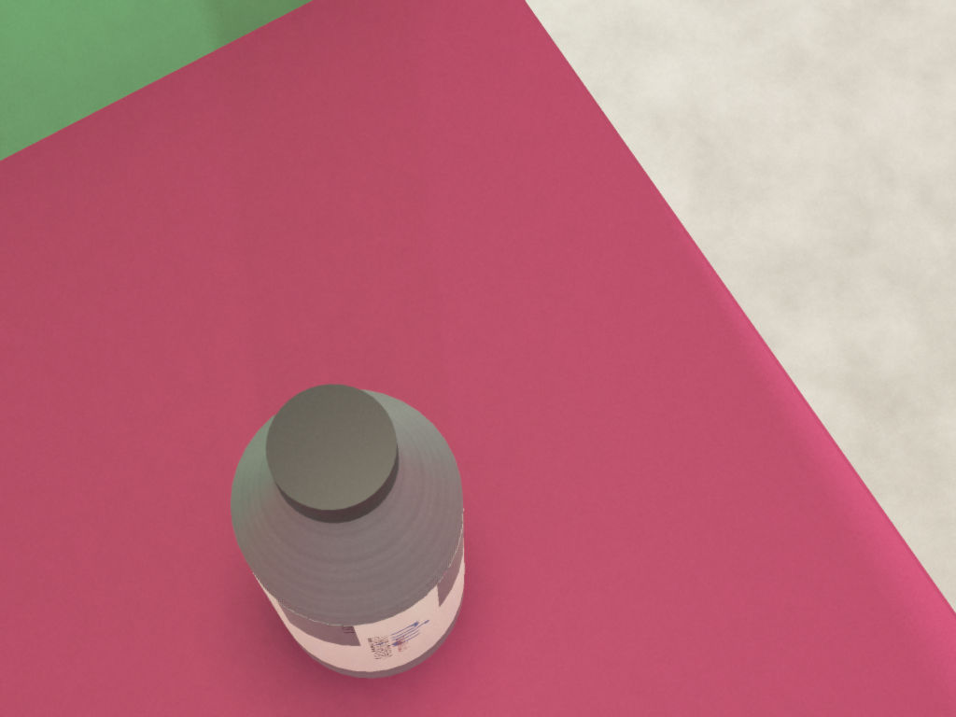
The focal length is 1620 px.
estimated depth of the bottle at column 354, row 528: 385 millimeters
distance camera to the spot at column 273, row 600: 436 millimeters
which nearer the spot at column 423, row 278 or the spot at column 366, row 438: The spot at column 366, row 438
measured distance the spot at column 317, row 531 to the bottle at column 354, row 528: 9 millimeters
the spot at column 423, row 439 z distance from camera: 409 millimeters
distant one of the spot at column 313, row 402, the spot at column 845, row 597: The spot at column 845, row 597
estimated depth of the spot at column 317, row 531: 386 millimeters
